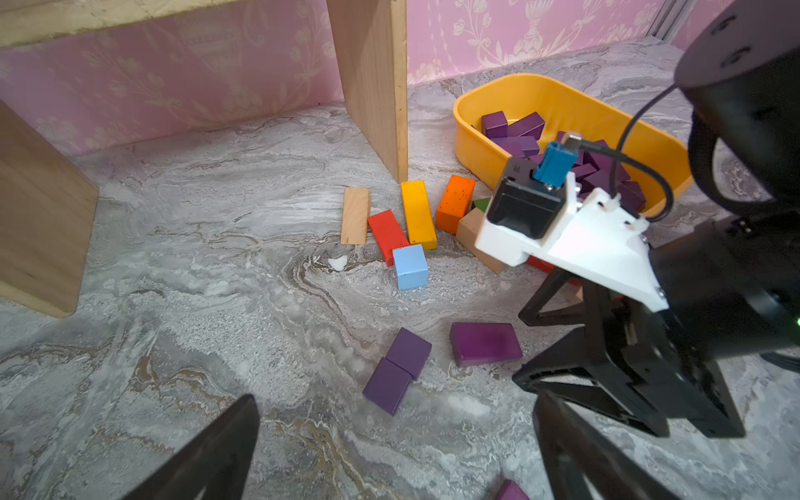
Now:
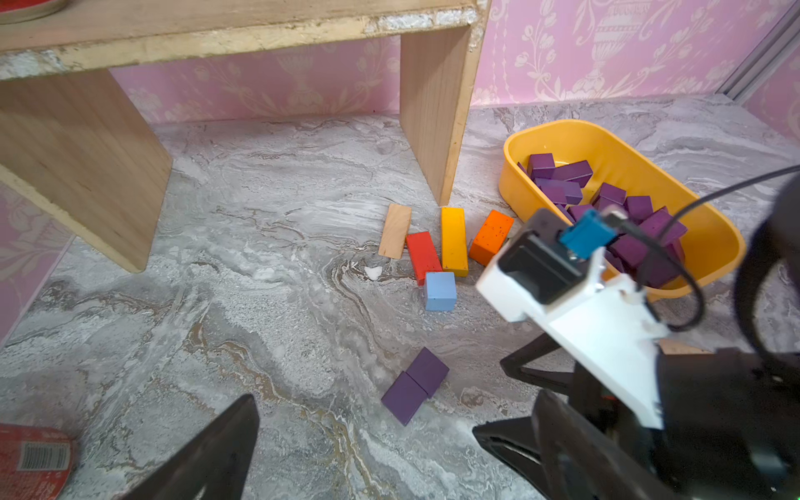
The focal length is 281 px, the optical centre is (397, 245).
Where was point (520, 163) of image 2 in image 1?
[473, 125]
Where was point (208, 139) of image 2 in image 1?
[138, 160]
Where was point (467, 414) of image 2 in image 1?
[458, 388]
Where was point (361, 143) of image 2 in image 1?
[309, 135]
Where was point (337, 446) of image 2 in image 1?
[321, 455]
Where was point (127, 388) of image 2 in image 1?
[63, 449]
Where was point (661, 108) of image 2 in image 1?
[599, 56]
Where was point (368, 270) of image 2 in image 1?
[332, 262]
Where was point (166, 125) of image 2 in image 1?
[88, 153]
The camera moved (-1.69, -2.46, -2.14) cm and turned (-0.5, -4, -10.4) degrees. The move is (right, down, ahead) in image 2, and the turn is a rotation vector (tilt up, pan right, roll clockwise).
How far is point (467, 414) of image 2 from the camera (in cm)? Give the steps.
Match in image 1: (458, 388)
Lens distortion: small, but non-square pixels can throw off triangulation
Depth ≈ 25.4 cm
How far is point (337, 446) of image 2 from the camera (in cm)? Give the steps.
Match in image 1: (321, 455)
Lens distortion: small, but non-square pixels can throw off triangulation
Depth ≈ 24.0 cm
